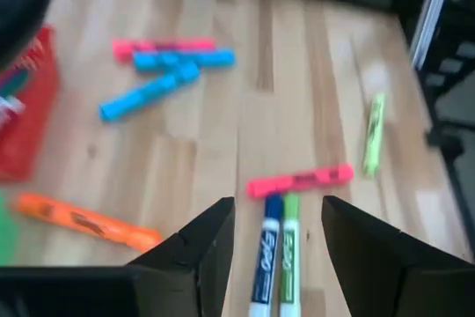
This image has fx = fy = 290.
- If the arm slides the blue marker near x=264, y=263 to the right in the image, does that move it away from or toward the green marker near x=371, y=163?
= toward
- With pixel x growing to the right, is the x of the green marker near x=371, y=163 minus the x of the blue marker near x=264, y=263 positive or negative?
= positive
